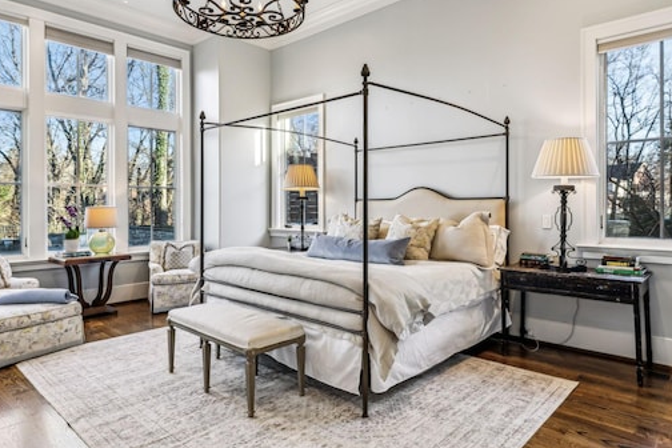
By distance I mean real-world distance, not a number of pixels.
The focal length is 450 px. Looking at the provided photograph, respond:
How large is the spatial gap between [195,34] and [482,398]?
550 centimetres

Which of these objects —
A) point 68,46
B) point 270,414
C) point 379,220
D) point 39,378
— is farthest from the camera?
point 68,46

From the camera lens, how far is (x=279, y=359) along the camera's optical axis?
10.4 feet

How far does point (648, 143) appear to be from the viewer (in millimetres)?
3368

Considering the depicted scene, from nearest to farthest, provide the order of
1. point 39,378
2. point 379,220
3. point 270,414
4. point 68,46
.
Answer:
1. point 270,414
2. point 39,378
3. point 379,220
4. point 68,46

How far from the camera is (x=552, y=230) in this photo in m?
3.73

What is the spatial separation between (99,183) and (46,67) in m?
1.38

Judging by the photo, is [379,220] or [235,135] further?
[235,135]

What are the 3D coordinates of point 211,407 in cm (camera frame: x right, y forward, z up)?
(-74, 269, -108)

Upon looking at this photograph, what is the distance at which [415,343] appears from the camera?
2.89 meters

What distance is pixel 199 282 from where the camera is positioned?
3947 millimetres

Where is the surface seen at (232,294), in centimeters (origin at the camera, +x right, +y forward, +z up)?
(-81, 354, -55)

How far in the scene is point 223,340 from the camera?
272 centimetres

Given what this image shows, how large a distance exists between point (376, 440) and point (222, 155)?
438 centimetres

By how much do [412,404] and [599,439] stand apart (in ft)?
3.20

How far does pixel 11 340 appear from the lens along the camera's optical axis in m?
3.42

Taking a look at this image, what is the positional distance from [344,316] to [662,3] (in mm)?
3195

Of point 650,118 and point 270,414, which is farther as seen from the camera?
point 650,118

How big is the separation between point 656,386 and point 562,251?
3.39 feet

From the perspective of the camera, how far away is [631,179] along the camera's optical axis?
11.3 ft

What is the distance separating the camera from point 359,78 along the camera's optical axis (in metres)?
5.18

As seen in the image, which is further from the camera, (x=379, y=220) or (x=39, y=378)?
(x=379, y=220)

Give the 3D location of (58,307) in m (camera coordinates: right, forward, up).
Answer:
(-2.29, 3.75, -0.68)
